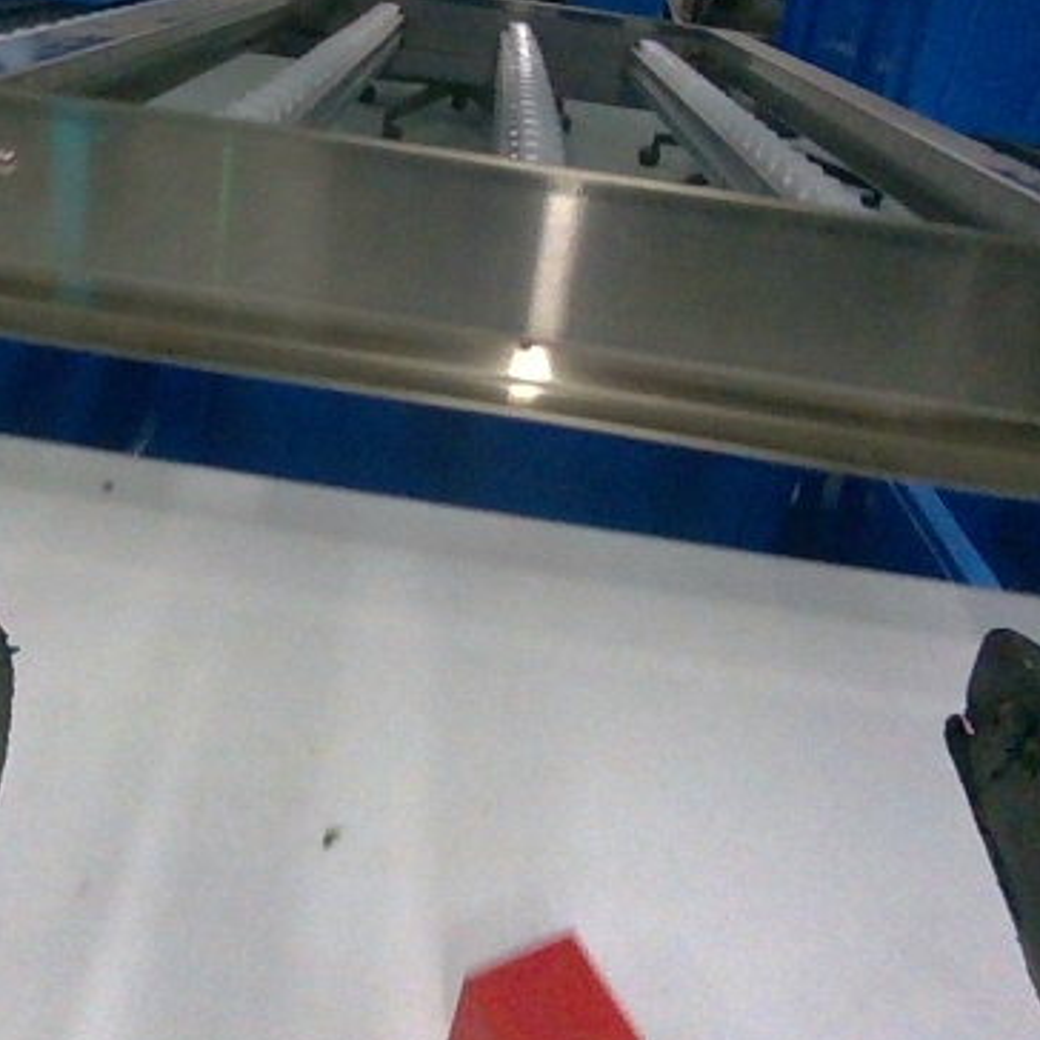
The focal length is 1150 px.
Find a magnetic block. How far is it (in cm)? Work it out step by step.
Pixel: (541, 1001)
Edge pixels: (461, 995), (612, 995)
Size in the image = 612 − 461 = 151 px
Physical size ≈ 4.0 cm
Distance from the camera = focal length × physical size / size in the image = 1150 × 4.0 / 151 = 30.5 cm
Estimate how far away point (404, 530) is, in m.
0.511
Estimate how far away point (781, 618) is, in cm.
49.2
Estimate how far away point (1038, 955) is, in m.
0.091
